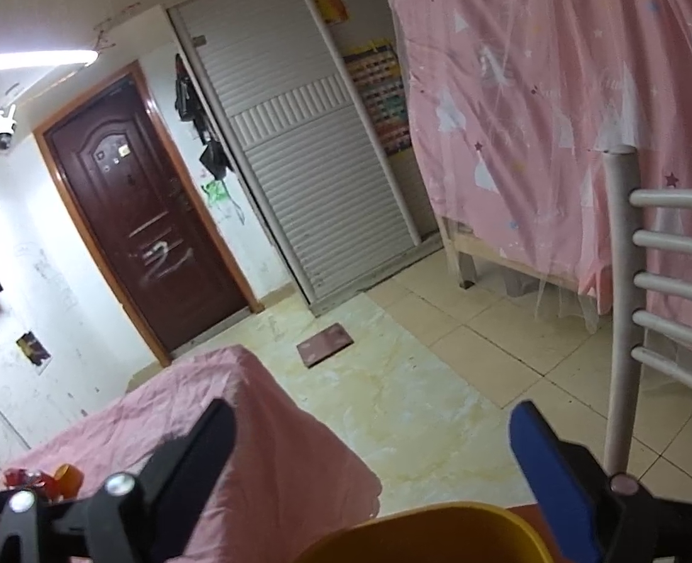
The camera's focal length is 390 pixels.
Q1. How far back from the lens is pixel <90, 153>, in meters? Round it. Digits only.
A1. 2.24

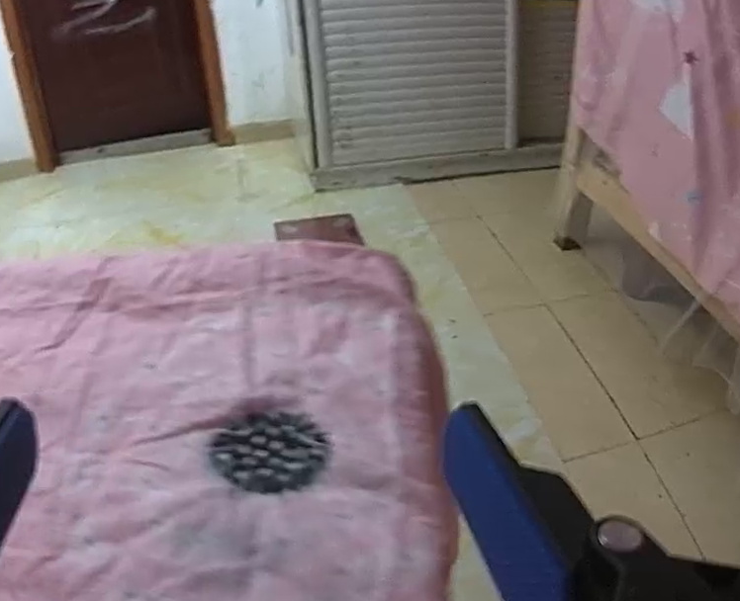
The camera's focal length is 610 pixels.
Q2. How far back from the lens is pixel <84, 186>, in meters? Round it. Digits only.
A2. 2.30

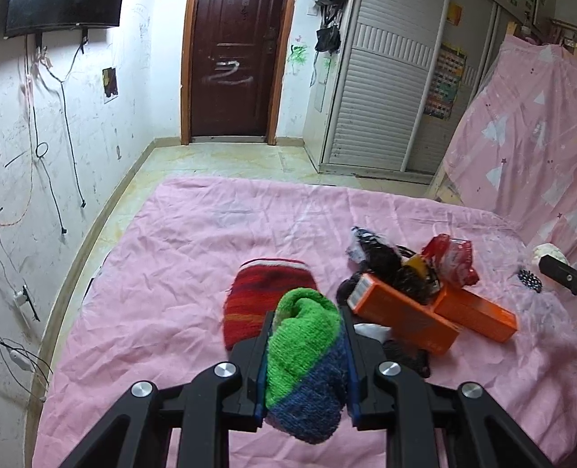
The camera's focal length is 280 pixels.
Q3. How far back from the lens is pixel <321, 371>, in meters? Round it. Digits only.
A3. 0.08

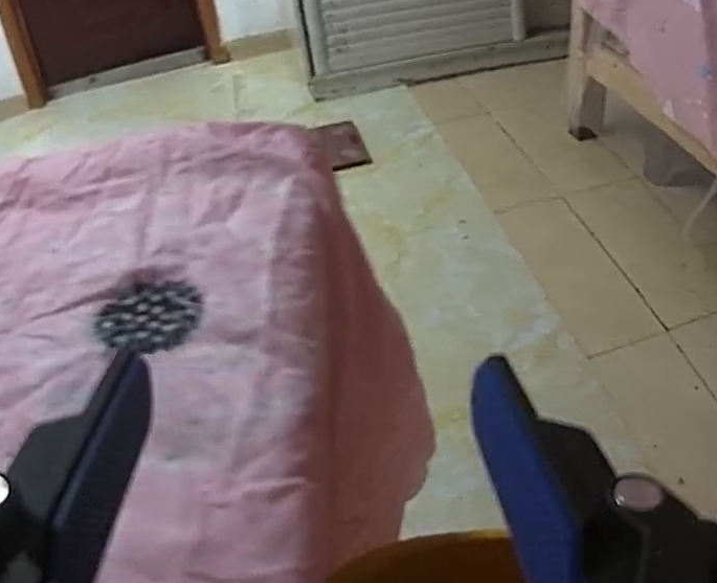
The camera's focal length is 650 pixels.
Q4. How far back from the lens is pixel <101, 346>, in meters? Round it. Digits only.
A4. 0.26

